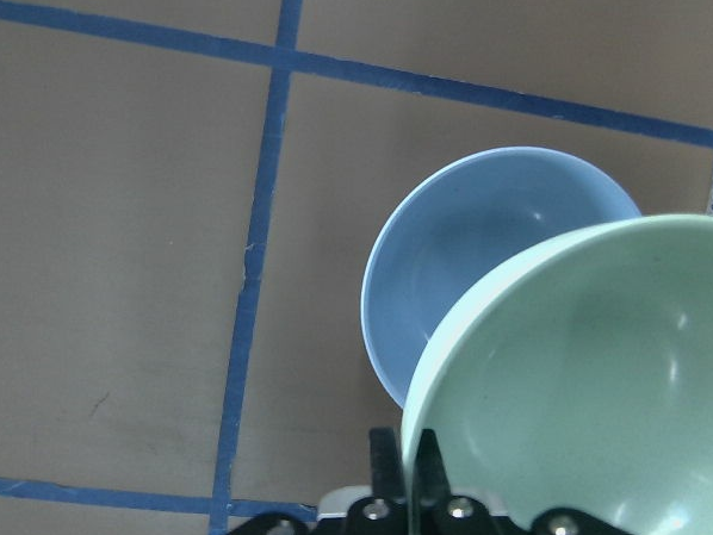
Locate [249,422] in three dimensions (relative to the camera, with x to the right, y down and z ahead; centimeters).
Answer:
(-5.8, 8.4, 30.1)

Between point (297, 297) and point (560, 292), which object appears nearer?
point (560, 292)

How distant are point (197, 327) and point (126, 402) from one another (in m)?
0.056

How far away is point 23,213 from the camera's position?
273mm

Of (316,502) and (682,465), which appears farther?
(316,502)

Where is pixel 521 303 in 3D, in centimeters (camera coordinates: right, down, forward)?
(5.3, 1.2, 17.9)

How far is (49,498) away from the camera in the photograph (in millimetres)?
298

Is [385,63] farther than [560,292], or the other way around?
[385,63]

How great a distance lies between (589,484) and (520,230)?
0.420 ft

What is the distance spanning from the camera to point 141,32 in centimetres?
26.4

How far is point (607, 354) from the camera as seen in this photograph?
0.190 meters

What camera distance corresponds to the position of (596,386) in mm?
193

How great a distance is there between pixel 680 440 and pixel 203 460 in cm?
22.9

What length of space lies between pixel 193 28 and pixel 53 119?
8.1cm

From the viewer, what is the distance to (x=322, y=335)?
11.62 inches

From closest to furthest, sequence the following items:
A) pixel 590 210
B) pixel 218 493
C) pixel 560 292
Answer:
1. pixel 560 292
2. pixel 590 210
3. pixel 218 493

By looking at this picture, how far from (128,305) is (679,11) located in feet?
1.056

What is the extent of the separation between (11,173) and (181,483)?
183mm

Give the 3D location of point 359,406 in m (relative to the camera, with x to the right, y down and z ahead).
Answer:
(0.002, 0.077, 0.304)

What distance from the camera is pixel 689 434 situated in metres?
0.189

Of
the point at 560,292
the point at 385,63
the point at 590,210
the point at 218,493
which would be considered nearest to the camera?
the point at 560,292

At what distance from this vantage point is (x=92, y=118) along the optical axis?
268 millimetres

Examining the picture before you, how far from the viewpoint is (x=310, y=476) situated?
1.012 feet
